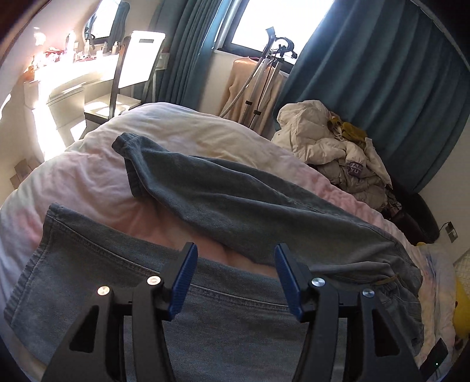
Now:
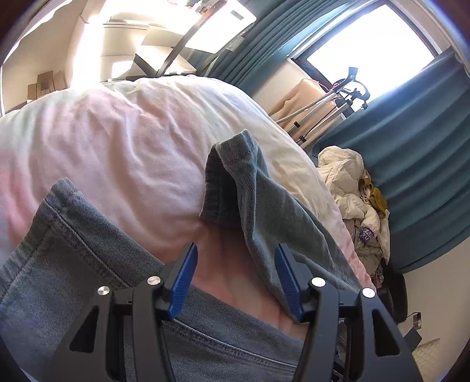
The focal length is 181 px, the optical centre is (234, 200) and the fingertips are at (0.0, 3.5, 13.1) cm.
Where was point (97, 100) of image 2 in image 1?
[61, 161]
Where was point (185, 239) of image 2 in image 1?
[129, 213]
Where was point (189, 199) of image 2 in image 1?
[126, 191]
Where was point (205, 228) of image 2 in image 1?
[141, 203]
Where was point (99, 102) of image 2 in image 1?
[63, 162]
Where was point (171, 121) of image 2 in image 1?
[105, 152]
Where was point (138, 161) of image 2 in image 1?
[92, 182]
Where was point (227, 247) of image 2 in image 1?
[159, 209]
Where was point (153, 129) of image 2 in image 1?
[96, 161]
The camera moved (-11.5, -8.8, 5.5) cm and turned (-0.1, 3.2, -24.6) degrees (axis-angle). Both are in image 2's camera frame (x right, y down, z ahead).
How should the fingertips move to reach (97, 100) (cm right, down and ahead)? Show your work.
Same point in image 1: (61, 161)
Lens distortion: too large to triangulate
Estimated depth ≈ 14.8 cm
Right of the camera ≈ -16.9 cm
Down from the camera ≈ -12.4 cm
Offset = (right, down, depth) − fingertips = (-16.9, -12.4, 14.8) − (0.0, 3.5, 13.1) = (-16.9, -15.9, 1.7) cm
Between the fingers? no
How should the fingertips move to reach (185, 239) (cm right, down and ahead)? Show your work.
Same point in image 1: (129, 213)
Lens distortion: too large to triangulate
Estimated depth ≈ 16.7 cm
Right of the camera ≈ -4.7 cm
Down from the camera ≈ 3.8 cm
Offset = (right, down, depth) − fingertips = (-4.7, 3.8, 16.7) − (0.0, 3.5, 13.1) = (-4.7, 0.3, 3.6) cm
Between the fingers? no
